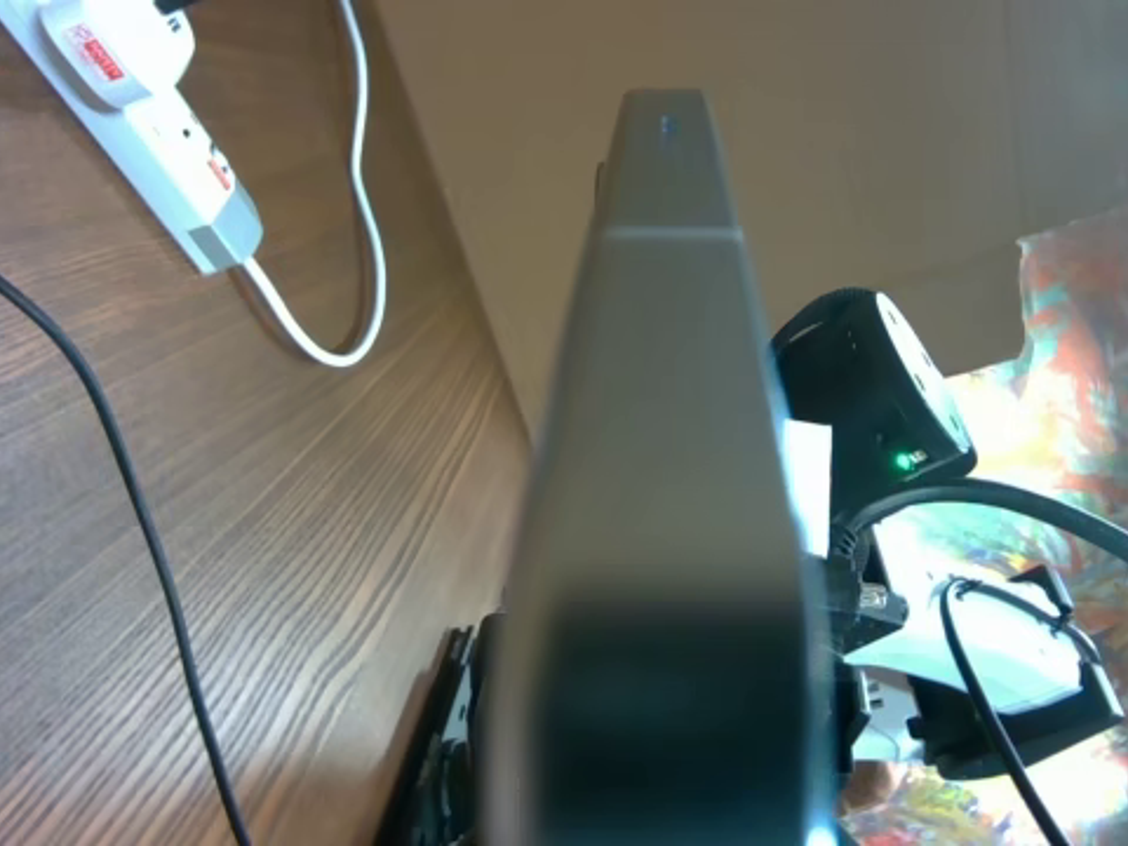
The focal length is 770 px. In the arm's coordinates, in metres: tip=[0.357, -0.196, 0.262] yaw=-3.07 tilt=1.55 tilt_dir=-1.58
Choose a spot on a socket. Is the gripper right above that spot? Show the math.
Socket: pixel (135, 95)
Spot straight below the gripper: left of the picture
Offset right in the picture ≈ -0.096 m (as if seen from straight overhead; perspective puts the point's pixel right of the landing spot)
Offset up in the picture ≈ 0.328 m
Picture right, in the arm's axes = (cos(yaw), sin(yaw)) = (cos(-3.07), sin(-3.07)) = (-0.997, -0.072)
Picture up, in the arm's axes = (-sin(yaw), cos(yaw)) = (0.072, -0.997)
Move = offset right × picture right + offset up × picture up = -0.096 × (-0.997, -0.072) + 0.328 × (0.072, -0.997) = (0.119, -0.320) m
Target = tip + move = (0.357, -0.196) + (0.119, -0.320) = (0.476, -0.516) m
Length of the move = √(0.119² + (-0.320)²) = 0.341 m
Lined up (within 0.02 m)? 0.341 ≥ 0.02, so no
